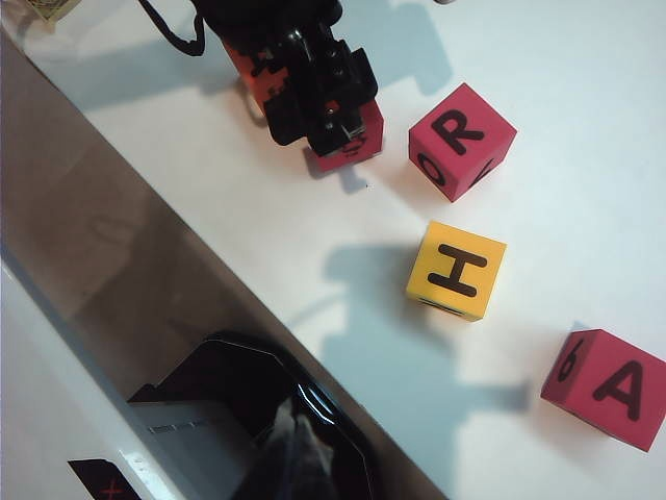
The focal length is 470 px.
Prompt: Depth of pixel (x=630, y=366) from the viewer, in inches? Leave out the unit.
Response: 10.8

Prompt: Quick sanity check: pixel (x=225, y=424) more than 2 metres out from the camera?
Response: Nope

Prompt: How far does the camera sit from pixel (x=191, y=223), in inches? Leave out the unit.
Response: 15.2

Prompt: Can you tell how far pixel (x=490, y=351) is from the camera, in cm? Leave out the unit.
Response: 33.5

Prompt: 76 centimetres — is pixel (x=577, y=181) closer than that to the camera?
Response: Yep

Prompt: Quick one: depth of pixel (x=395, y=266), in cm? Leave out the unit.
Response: 35.7

